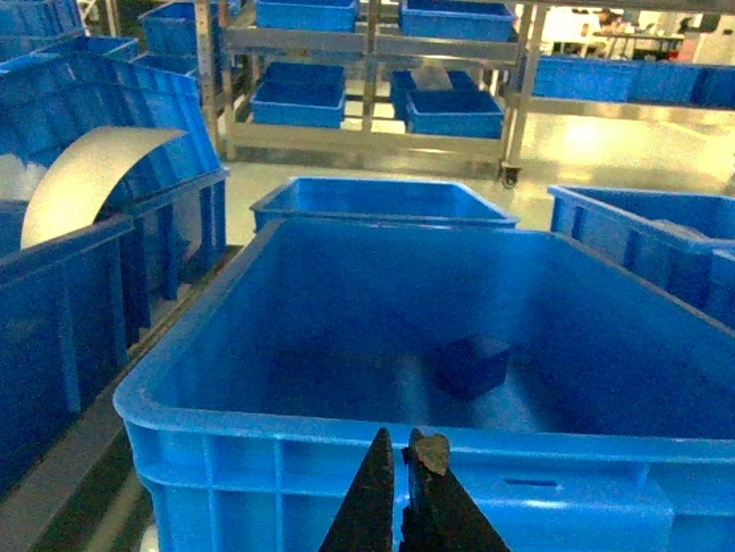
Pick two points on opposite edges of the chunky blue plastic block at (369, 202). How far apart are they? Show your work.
Actual span ~ 33.5 cm
Endpoints: (254, 203), (491, 202)
Span in the image = sqrt((491 - 254)**2 + (203 - 202)**2) = 237 px
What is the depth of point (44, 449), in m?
0.433
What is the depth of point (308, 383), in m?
0.567
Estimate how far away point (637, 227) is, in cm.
67.3
